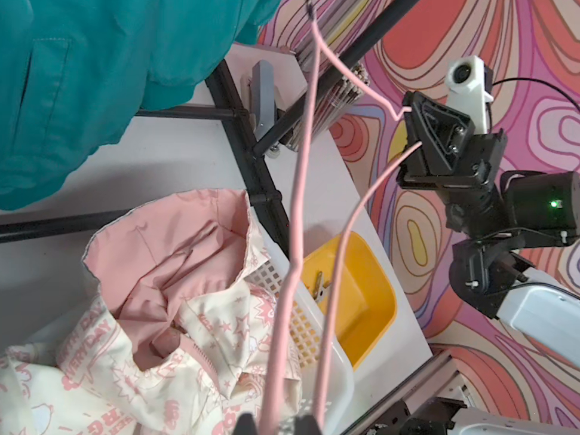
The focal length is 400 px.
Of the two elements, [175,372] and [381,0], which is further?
[381,0]

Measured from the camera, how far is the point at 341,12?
3.052 feet

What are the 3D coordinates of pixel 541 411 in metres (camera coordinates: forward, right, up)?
(0.758, 0.454, -0.330)

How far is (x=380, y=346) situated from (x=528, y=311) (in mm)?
334

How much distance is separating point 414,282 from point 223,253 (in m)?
0.58

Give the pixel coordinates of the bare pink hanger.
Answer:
(279,354)

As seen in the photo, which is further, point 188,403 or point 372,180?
point 372,180

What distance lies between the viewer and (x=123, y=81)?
0.28m

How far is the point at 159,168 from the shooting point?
592 millimetres

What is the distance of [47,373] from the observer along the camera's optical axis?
0.912ft

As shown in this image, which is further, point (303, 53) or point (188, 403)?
point (303, 53)

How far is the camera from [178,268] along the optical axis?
41.7cm

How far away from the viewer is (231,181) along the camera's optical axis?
67.5 cm

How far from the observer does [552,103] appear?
683mm

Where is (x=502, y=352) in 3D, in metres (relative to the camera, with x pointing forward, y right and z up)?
(0.789, 0.401, -0.241)

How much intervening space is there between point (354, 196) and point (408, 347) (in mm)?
306

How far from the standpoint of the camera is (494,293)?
1.504 feet

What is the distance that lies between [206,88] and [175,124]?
124 mm
